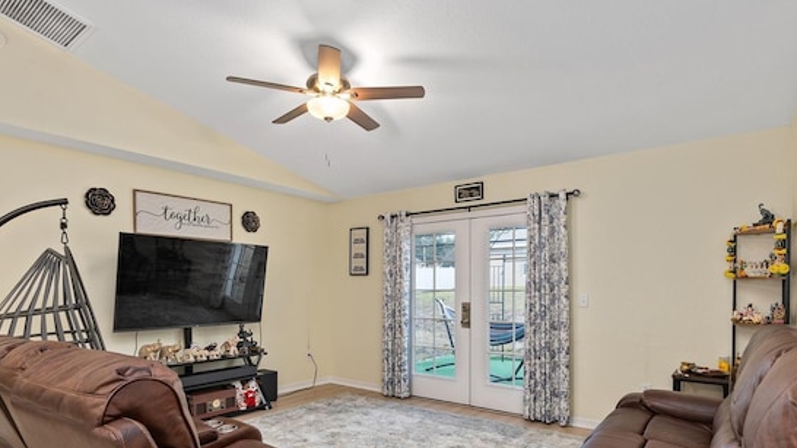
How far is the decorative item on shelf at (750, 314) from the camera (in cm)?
324.6
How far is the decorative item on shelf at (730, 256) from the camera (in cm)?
337.5
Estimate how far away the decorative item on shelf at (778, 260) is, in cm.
304.0
